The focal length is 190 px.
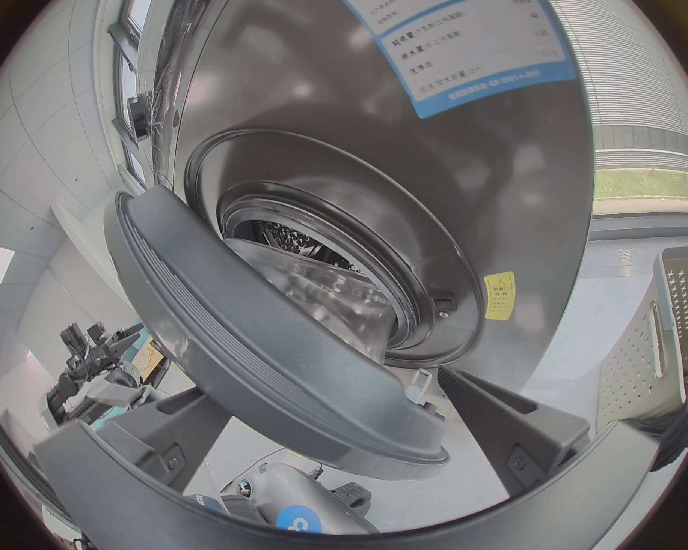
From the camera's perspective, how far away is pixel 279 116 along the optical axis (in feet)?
0.274

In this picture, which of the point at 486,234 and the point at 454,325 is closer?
the point at 486,234

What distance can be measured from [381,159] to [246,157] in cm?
10.6

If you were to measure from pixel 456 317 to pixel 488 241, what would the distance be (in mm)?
89

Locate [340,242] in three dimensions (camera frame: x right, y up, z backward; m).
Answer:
(-0.003, 0.025, -0.153)

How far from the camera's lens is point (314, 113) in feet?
0.251

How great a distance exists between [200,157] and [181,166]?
0.049 metres

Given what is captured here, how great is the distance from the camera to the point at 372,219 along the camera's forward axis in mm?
124

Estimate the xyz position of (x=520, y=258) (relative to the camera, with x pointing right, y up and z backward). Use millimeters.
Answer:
(97, 8, -85)

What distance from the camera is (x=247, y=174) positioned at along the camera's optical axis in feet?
0.458

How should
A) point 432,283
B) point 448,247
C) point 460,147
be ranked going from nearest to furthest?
1. point 460,147
2. point 448,247
3. point 432,283

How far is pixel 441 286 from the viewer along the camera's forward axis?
13.8 cm

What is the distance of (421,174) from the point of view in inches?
3.19

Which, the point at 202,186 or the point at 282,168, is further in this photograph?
the point at 202,186

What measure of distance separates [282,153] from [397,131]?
76mm

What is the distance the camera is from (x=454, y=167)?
70mm

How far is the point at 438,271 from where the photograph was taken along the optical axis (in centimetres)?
12.8

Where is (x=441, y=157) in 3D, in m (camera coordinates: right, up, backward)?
(0.042, 0.050, -0.070)

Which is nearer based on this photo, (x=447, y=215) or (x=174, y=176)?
(x=447, y=215)

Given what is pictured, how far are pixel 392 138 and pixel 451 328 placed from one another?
0.555ft

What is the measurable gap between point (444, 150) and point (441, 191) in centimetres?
2.0

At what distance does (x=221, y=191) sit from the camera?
0.576ft

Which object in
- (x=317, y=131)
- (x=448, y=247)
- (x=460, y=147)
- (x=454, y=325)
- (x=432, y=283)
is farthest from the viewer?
(x=454, y=325)
